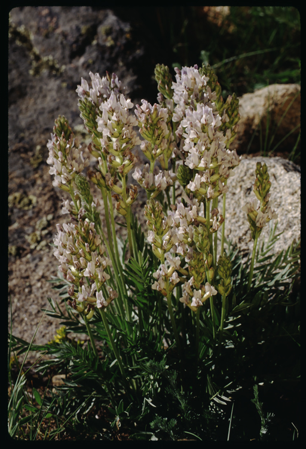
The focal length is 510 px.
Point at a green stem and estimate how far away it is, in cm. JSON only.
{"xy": [118, 256], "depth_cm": 34.9}
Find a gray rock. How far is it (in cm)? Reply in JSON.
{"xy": [269, 118], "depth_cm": 54.4}
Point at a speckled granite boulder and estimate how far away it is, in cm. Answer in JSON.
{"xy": [278, 201], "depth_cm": 45.0}
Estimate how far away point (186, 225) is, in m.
0.299
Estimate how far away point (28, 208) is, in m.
0.526
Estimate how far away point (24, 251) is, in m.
0.500
